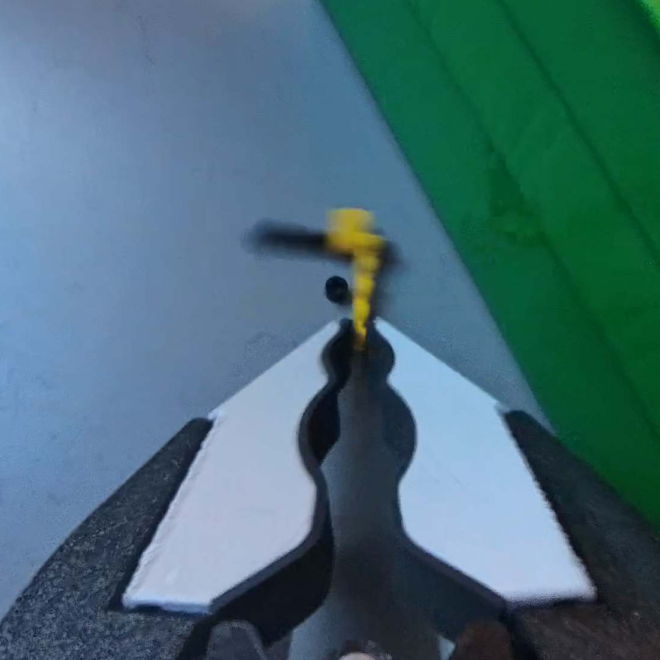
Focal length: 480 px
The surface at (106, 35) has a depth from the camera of 0.188 meters.
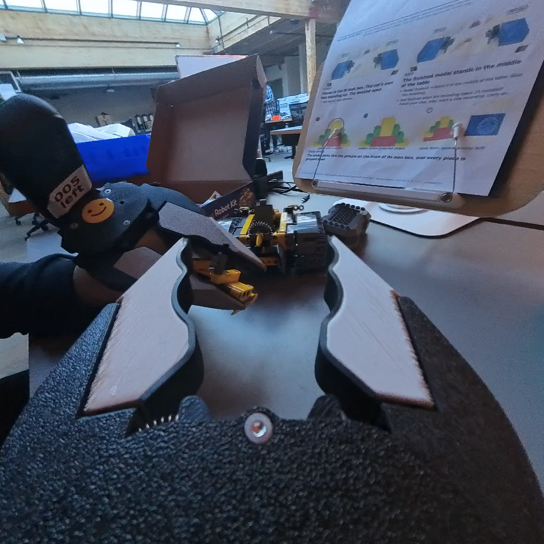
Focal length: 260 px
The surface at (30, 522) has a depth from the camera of 0.042 meters.
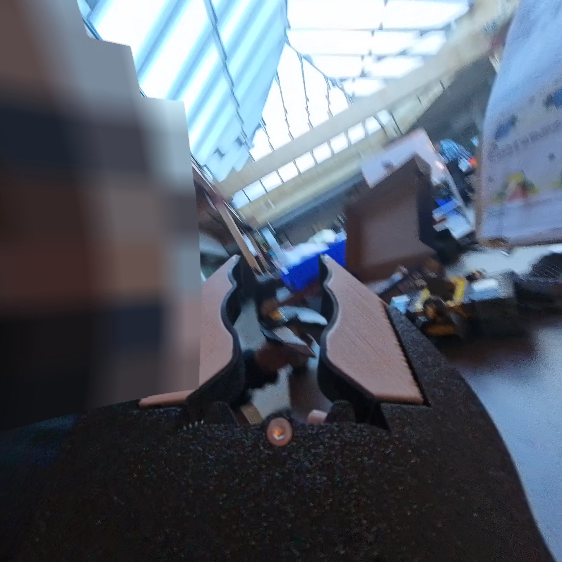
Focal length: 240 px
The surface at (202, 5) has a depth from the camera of 3.586 meters.
